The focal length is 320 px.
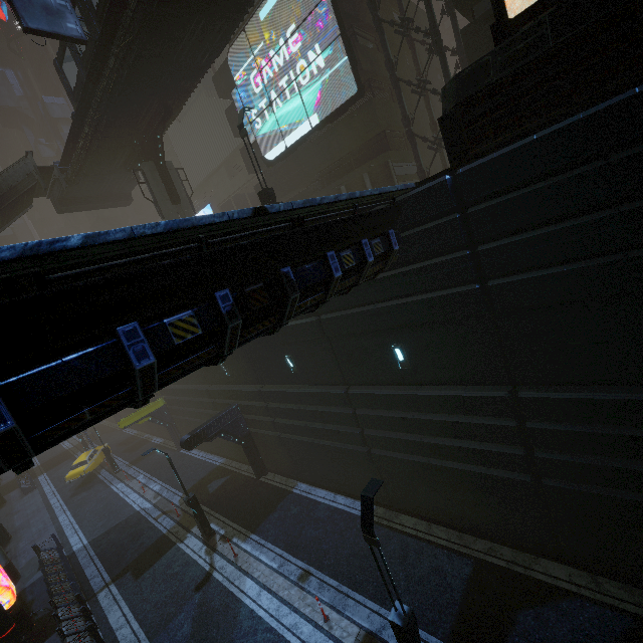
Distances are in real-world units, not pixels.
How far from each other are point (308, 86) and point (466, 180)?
57.5 feet

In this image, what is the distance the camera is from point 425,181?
8.52 meters

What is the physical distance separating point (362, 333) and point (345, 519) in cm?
897

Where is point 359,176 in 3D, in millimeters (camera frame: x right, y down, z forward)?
(2415, -9306, 20609)

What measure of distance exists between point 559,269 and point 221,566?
17.2 m

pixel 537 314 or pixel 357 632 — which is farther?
pixel 357 632

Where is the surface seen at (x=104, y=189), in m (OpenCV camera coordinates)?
(-18.68, -11.40, 27.73)

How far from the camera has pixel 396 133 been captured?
2112 cm

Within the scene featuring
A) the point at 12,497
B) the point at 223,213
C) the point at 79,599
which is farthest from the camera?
the point at 12,497

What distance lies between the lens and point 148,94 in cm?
1833

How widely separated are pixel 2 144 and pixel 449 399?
105 meters

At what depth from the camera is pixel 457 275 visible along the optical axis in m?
8.49

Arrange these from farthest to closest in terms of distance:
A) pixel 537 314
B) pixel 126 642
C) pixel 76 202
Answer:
1. pixel 76 202
2. pixel 126 642
3. pixel 537 314

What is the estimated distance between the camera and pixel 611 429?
7664mm

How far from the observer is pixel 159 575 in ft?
50.1

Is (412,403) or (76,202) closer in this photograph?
(412,403)

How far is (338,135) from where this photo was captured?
20469 millimetres

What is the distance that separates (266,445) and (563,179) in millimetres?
18406

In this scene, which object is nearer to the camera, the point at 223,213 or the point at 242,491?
the point at 223,213

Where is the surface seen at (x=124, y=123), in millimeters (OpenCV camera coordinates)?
(-12272, -12334, 19984)

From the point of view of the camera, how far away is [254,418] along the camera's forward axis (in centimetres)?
1862

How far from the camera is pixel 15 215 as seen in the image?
25047 mm

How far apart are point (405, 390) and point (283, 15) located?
75.9 feet
